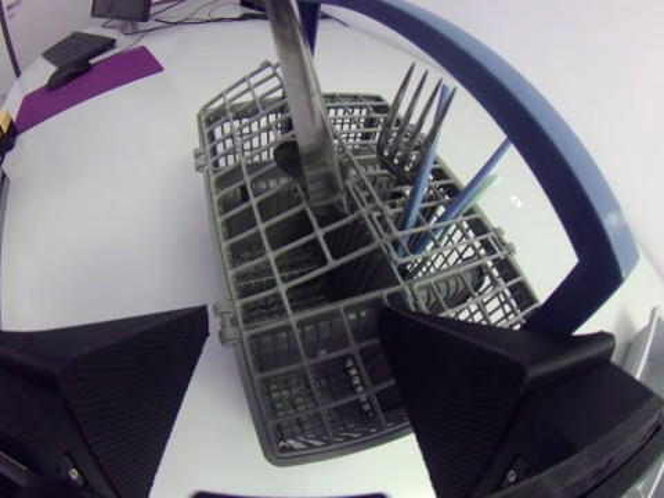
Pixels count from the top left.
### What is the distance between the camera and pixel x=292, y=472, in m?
I'd estimate 0.177 metres.

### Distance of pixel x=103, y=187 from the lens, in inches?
Close to 11.5 inches.

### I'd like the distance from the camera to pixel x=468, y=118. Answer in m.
I'd say 0.501 metres.

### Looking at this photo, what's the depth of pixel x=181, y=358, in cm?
That's 8.0 centimetres.

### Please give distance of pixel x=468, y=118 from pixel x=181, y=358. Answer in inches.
roughly 22.8 inches

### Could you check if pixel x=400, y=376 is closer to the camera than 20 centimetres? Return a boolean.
true

